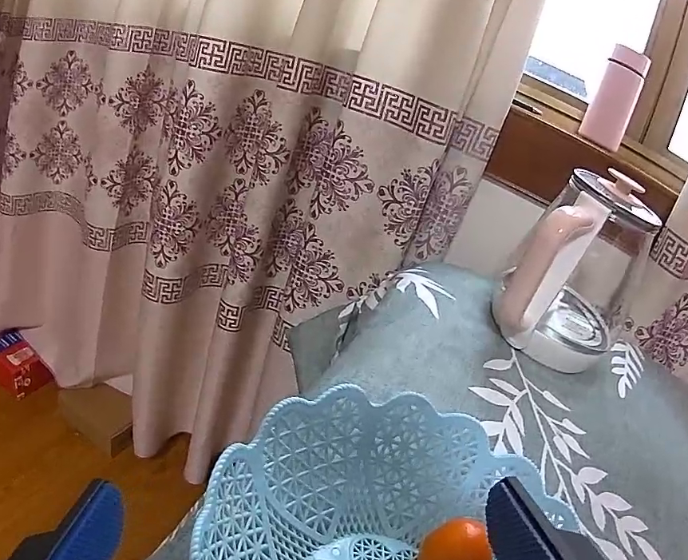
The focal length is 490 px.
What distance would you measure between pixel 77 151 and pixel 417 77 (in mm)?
724

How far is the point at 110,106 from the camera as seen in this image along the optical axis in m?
0.792

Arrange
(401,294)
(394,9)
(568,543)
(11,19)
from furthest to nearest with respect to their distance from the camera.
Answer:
1. (11,19)
2. (394,9)
3. (401,294)
4. (568,543)

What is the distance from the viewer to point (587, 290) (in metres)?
0.499

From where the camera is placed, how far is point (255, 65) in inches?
26.58

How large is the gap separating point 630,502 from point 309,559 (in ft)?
0.950

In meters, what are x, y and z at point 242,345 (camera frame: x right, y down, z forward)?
(-0.178, 0.113, 0.843)

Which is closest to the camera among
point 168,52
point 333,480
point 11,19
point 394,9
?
point 333,480

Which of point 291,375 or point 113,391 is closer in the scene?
point 291,375

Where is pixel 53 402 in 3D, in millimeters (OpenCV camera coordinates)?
(-729, 289, 1054)

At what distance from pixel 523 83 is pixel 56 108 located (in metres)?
0.919

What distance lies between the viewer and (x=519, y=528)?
9.0 cm

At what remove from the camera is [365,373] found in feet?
1.155

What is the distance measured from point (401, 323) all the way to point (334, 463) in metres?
0.208

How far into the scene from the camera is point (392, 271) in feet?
2.343

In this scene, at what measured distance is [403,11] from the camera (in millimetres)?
589

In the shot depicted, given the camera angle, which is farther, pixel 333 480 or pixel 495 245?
pixel 495 245

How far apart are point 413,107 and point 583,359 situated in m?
0.380

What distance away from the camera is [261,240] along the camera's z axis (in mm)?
757

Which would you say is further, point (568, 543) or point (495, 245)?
point (495, 245)

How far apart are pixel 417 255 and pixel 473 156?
6.69 inches

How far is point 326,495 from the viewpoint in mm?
230

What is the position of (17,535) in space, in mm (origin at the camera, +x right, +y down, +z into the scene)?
(-650, 491, 721)
